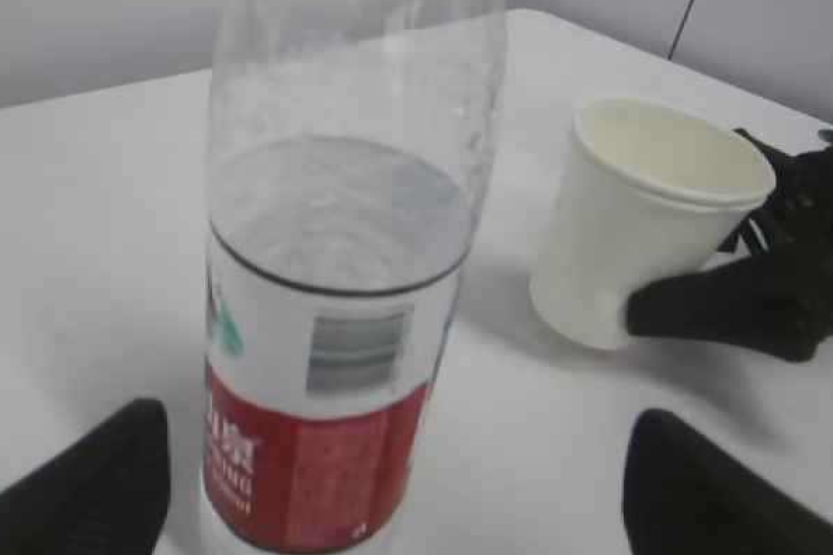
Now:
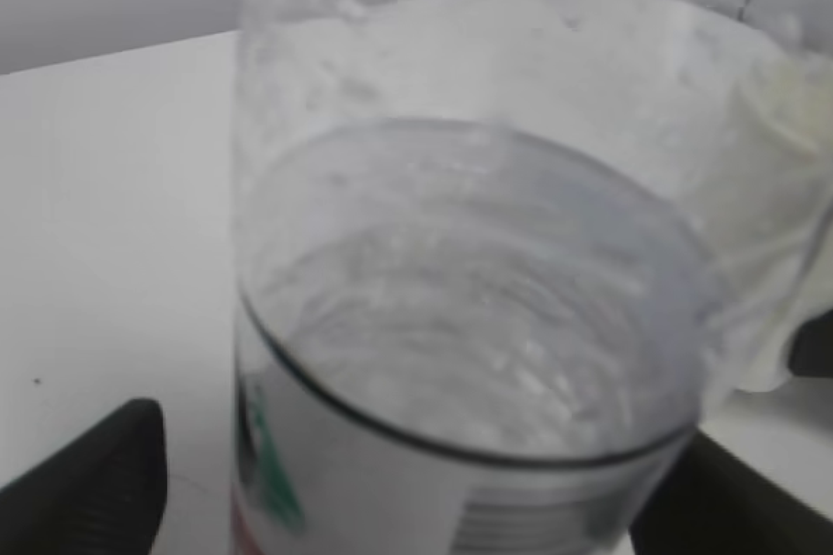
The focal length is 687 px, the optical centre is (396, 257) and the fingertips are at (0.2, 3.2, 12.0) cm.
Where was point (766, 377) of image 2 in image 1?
[610, 337]
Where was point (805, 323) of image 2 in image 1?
[632, 296]
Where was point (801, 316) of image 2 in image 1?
[628, 291]
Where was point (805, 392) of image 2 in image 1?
[647, 354]
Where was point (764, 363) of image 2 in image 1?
[606, 324]
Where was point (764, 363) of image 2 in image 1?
[606, 324]
